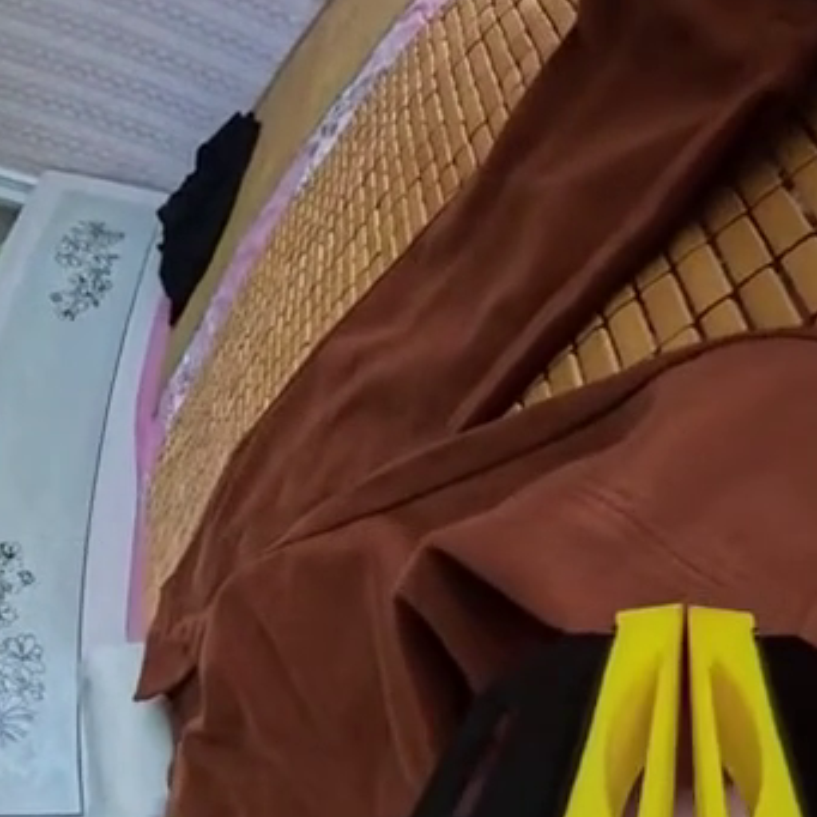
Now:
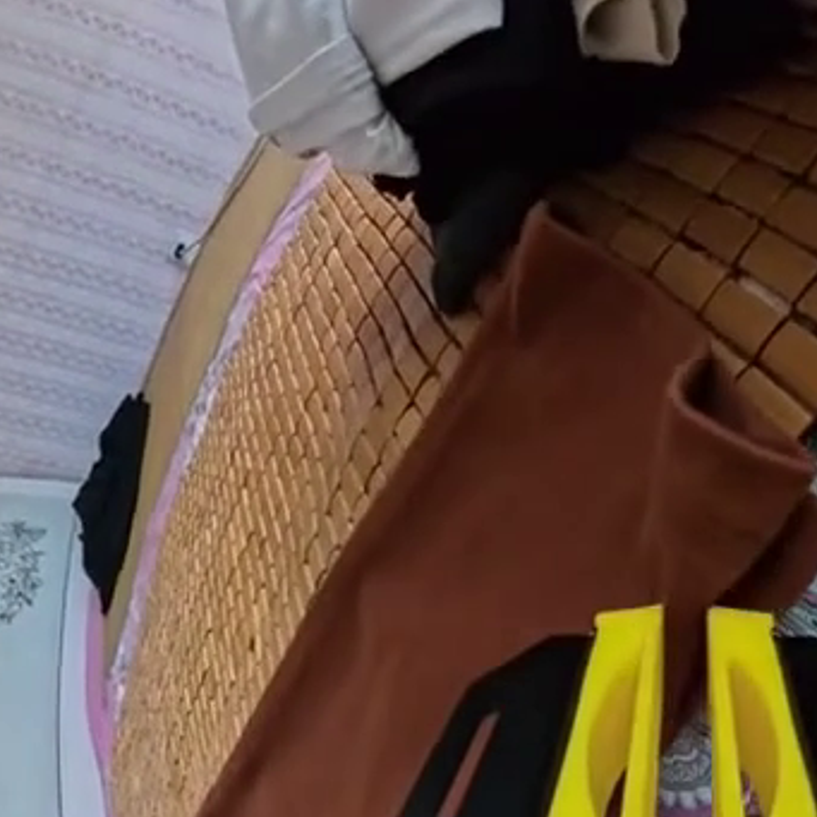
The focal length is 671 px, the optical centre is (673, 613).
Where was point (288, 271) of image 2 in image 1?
[464, 8]
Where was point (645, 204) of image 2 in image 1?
out of view
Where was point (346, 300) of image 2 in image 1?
[539, 43]
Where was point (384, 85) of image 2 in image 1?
out of view
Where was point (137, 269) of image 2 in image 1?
out of view
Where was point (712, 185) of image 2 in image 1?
out of view
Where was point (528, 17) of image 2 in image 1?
out of view
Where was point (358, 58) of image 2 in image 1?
out of view
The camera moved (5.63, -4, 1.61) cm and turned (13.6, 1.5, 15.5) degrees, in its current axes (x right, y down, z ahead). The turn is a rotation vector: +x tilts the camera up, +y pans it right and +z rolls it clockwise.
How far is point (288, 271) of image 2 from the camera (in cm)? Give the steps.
Match in image 1: (464, 8)
Lens distortion: too large to triangulate
Estimated depth ≈ 68.5 cm
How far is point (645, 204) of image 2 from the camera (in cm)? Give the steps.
Match in image 1: out of view, so can't triangulate
Estimated depth ≈ 28.8 cm
